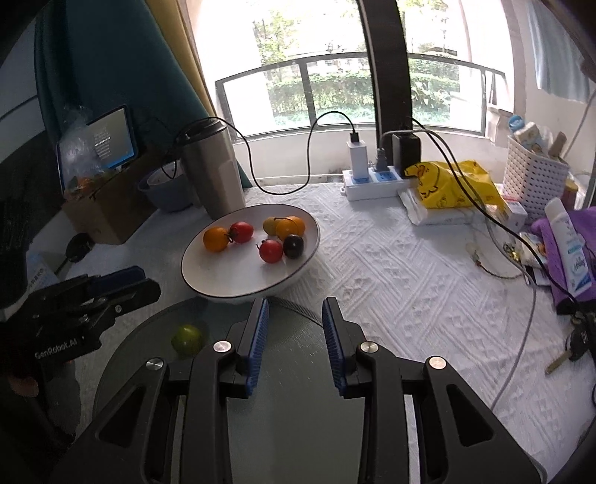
The spot at pixel <422, 121> and the spot at pixel <393, 298>: distance?
[A] 75 inches
[B] 41 inches
Answer: A
Which is at a greater distance from the camera, the spot at pixel <466, 269> or the spot at pixel <422, 121>?
[A] the spot at pixel <466, 269>
[B] the spot at pixel <422, 121>
Answer: B
Is it more than 5 inches from the camera to the spot at pixel <185, 127>?
[A] No
[B] Yes
Answer: B
Give the depth of the spot at pixel <393, 298> relative to the camera.
[A] 1 inch
[B] 4 inches
[C] 8 inches
[D] 2 inches
Answer: C
What is the depth value of the spot at pixel <320, 47>?
[A] 23 inches
[B] 33 inches
[C] 15 inches
[D] 50 inches
Answer: D
Determine the distance from the spot at pixel <185, 127> to the spot at pixel <423, 139>.
[A] 148 inches
[B] 69 inches
[C] 15 inches
[D] 32 inches
Answer: B
What's the depth to the spot at pixel <110, 219>?
[A] 14 inches
[B] 7 inches
[C] 28 inches
[D] 57 inches
Answer: A
Checking: how far is the spot at pixel <423, 139> from my camera right now?
[A] 57 inches
[B] 87 inches
Answer: A
